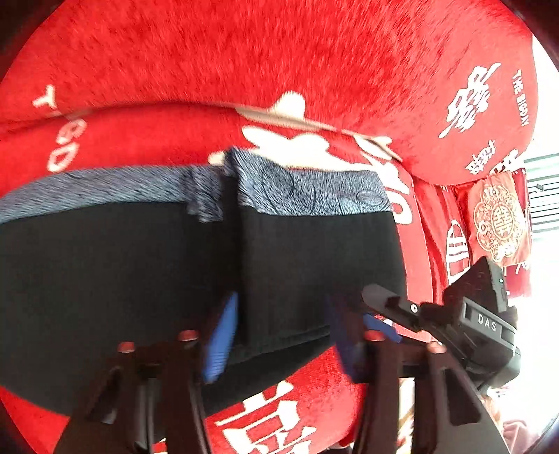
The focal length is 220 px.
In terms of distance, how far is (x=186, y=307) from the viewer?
131mm

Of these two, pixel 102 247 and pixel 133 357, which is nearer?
pixel 133 357

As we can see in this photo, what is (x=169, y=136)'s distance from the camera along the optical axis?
6.53 inches

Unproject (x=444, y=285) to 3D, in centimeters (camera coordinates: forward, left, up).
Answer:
(44.7, -43.8, -12.8)

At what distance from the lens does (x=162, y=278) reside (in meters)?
0.13

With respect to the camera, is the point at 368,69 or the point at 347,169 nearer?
the point at 368,69

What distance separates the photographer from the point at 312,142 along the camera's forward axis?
25.2 centimetres

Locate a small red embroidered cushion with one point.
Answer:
(499, 223)

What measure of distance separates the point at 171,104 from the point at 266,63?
0.11 meters

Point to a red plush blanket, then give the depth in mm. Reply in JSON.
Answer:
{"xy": [244, 52], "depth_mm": 117}

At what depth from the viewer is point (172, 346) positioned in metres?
0.07

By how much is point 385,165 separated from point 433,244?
0.28 m

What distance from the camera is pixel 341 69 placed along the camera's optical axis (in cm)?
14.6

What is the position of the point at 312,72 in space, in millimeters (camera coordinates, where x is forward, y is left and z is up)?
(149, -28, 145)

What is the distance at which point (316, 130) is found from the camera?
263 millimetres

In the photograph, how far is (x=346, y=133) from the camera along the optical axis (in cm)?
26.9

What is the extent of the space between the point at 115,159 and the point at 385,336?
22.5 cm

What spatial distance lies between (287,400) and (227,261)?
157 mm

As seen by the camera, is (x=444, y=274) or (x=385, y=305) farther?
(x=444, y=274)
